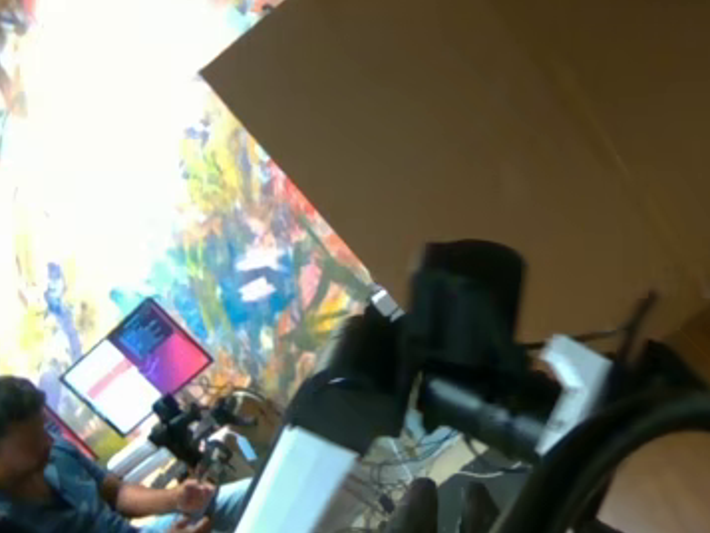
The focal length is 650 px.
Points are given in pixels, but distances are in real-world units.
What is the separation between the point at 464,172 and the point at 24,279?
69.72 inches

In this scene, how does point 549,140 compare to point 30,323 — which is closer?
point 549,140

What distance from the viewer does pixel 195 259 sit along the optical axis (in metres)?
2.233

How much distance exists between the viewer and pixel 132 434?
2.223 metres

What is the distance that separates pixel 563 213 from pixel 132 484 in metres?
1.361

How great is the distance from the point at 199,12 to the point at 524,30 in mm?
1492

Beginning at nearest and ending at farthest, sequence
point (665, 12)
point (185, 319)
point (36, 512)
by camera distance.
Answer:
point (665, 12), point (36, 512), point (185, 319)

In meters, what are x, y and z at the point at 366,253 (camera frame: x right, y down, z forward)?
(0.021, -0.018, 0.937)

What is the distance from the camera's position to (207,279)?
7.378 feet

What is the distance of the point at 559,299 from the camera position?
37.96 inches

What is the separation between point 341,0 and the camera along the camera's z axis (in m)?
0.845

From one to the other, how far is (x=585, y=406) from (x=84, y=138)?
2109 mm

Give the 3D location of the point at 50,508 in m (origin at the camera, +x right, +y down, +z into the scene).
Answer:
(-0.668, 0.540, 1.542)

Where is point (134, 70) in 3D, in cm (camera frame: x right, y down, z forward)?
(-66.7, -60.3, 210.9)

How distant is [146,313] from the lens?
2.168m

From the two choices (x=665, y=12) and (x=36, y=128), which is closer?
(x=665, y=12)

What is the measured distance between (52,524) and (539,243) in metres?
1.252

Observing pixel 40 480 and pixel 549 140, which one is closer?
pixel 549 140

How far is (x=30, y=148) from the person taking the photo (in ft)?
7.001

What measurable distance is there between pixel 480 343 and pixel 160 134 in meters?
1.955

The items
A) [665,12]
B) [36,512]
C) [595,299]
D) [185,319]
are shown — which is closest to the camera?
[665,12]

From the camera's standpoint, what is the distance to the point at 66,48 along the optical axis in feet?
6.845

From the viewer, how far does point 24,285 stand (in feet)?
7.255
